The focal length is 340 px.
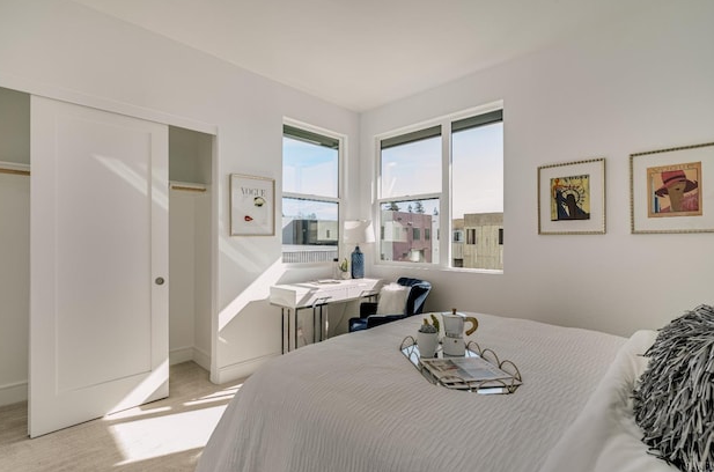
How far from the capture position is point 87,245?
247 cm

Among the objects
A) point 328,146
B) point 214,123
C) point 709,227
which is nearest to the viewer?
point 709,227

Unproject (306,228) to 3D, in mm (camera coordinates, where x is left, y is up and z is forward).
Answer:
(584, 84, 3930)

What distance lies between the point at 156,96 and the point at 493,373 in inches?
121

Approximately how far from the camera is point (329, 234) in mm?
4186

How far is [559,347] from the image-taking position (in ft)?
5.49

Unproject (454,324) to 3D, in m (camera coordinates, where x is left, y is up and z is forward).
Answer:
(-0.44, -0.40, 1.56)

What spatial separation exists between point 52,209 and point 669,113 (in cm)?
428

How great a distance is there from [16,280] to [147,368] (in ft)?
4.11

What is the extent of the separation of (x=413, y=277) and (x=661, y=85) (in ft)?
8.35

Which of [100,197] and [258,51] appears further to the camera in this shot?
[258,51]

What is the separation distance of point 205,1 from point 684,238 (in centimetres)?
364

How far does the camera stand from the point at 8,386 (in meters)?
2.64

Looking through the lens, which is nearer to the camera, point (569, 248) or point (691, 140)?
point (691, 140)

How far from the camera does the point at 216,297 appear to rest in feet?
10.2

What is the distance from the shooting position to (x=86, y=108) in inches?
97.4

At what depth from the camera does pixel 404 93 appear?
3.84 metres

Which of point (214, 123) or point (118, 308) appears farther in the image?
point (214, 123)

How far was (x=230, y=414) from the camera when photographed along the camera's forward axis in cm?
140

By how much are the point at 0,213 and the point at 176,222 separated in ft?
4.21

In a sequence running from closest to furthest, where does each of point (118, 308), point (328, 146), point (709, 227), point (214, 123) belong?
point (709, 227)
point (118, 308)
point (214, 123)
point (328, 146)

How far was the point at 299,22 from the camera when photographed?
8.55 feet

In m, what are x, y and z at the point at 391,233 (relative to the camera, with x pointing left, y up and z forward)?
(-0.43, 0.03, 4.21)
